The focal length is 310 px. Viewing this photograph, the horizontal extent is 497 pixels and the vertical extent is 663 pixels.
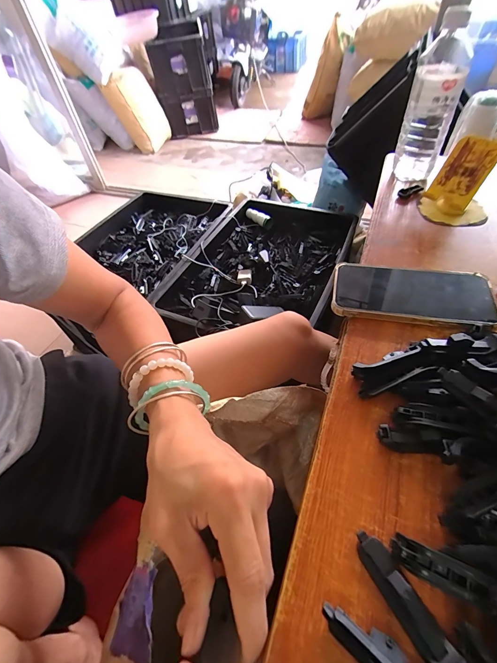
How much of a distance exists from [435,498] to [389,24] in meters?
1.894

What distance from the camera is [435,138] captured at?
18.18 inches

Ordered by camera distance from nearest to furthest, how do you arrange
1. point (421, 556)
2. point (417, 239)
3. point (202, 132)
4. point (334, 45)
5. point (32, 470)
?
point (421, 556) < point (32, 470) < point (417, 239) < point (334, 45) < point (202, 132)

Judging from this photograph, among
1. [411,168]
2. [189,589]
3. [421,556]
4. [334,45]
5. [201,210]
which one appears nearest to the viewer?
[189,589]

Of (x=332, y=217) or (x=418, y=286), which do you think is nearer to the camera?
(x=418, y=286)

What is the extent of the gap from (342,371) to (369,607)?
6.57 inches

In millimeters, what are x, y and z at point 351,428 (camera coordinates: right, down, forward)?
(88, 81, 264)

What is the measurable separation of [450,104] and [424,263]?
0.258 metres

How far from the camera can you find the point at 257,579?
152 millimetres

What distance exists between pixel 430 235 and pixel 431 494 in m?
0.339

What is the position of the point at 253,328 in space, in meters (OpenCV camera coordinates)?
(0.008, -0.006, 0.442)

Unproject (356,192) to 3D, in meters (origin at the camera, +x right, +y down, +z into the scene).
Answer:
(0.354, -0.455, 0.966)

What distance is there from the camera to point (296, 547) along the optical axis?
0.718 ft

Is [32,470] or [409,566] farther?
[32,470]

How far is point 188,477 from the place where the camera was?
175mm

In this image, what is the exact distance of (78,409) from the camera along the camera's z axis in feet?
1.135

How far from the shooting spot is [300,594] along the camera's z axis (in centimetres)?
20.4

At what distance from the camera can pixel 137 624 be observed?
0.750 feet

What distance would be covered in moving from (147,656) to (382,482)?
0.638 feet

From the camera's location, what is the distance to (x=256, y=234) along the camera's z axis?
3.351 feet

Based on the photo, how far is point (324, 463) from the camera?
0.822 feet

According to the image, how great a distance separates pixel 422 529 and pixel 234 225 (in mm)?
963

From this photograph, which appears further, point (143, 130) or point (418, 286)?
point (143, 130)
